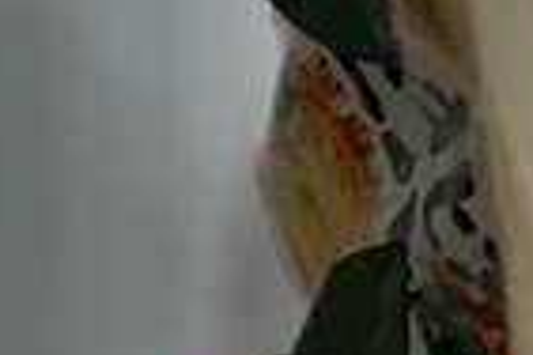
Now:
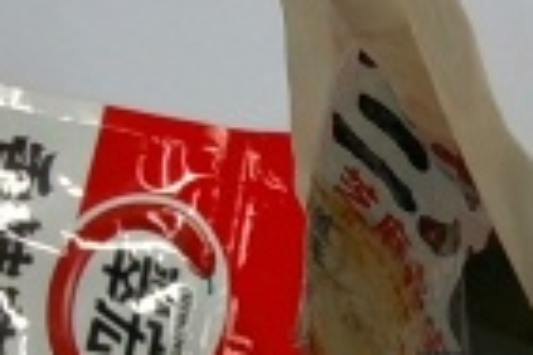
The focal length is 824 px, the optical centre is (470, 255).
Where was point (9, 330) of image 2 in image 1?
out of view
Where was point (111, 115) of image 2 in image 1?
out of view
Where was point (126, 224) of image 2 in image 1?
out of view
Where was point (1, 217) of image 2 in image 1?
out of view
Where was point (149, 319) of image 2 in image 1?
out of view
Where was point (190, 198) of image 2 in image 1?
out of view
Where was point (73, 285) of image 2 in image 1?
out of view
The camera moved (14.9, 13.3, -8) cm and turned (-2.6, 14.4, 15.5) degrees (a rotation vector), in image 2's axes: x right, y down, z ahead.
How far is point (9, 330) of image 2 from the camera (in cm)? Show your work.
Match in image 1: out of view, so can't triangulate
Estimated depth ≈ 28.8 cm
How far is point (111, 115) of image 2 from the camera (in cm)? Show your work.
Match in image 1: out of view, so can't triangulate
Estimated depth ≈ 32.6 cm
